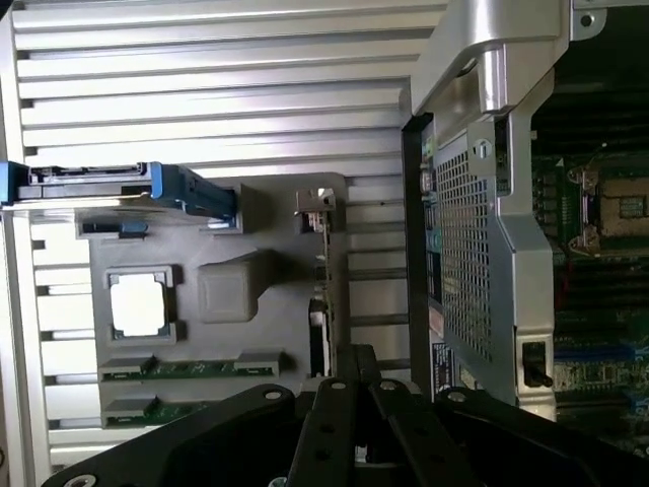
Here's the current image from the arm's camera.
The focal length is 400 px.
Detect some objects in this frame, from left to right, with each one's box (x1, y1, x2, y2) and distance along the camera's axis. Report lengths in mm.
silver metal computer case: [402, 0, 649, 419], 177 mm
green motherboard: [532, 151, 649, 456], 315 mm

